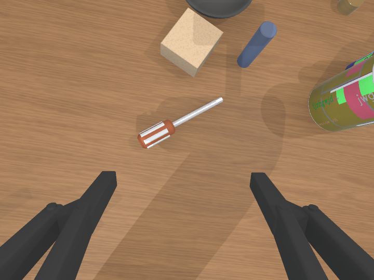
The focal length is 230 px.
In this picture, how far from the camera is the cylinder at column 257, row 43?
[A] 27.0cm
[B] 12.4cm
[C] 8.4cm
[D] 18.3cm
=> [A] 27.0cm
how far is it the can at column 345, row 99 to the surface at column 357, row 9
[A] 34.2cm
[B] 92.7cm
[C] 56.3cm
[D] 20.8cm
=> [D] 20.8cm
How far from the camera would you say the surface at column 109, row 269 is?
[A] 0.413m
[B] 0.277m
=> [B] 0.277m
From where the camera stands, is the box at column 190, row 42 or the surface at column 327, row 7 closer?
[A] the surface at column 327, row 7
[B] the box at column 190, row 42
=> [B] the box at column 190, row 42
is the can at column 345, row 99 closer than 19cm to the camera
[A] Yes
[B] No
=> [B] No
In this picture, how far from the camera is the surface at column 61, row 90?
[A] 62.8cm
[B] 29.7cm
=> [B] 29.7cm
